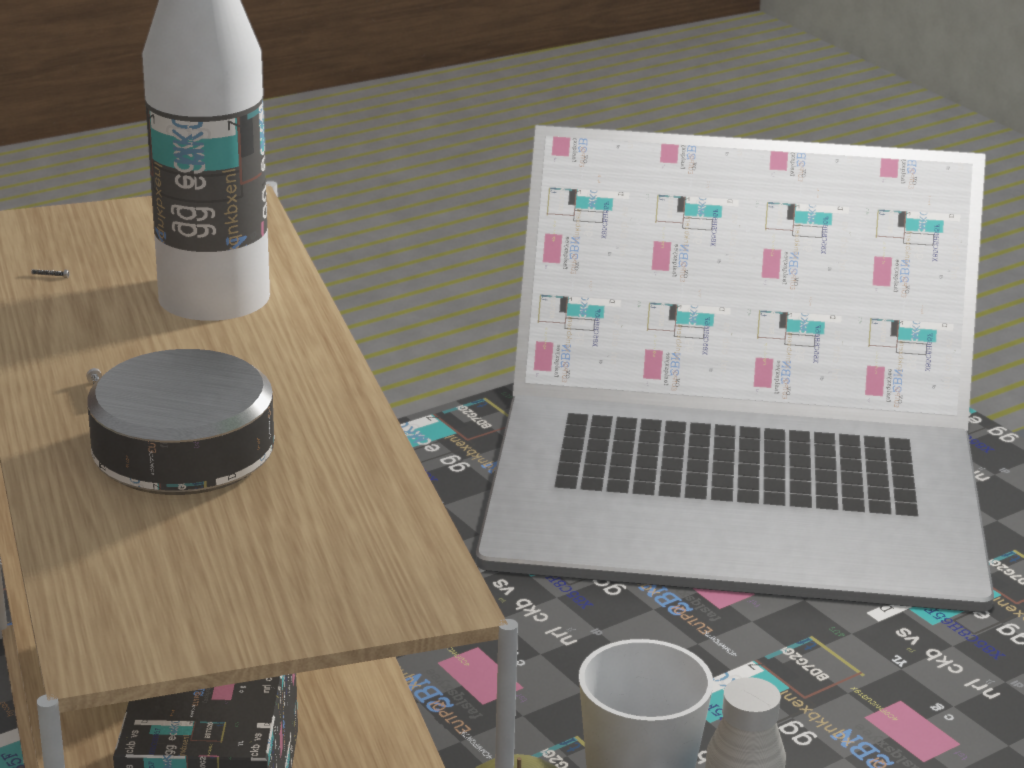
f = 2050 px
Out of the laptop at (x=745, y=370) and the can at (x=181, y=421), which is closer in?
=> can
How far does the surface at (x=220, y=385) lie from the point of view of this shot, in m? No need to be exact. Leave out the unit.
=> 1.0
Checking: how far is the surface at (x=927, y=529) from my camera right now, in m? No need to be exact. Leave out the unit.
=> 1.5
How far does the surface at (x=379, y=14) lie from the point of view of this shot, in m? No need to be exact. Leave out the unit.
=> 4.8
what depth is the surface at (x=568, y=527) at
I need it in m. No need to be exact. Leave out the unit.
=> 1.5
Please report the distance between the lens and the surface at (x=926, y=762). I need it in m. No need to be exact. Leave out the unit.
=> 1.2
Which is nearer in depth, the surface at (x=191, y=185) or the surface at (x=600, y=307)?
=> surface at (x=191, y=185)
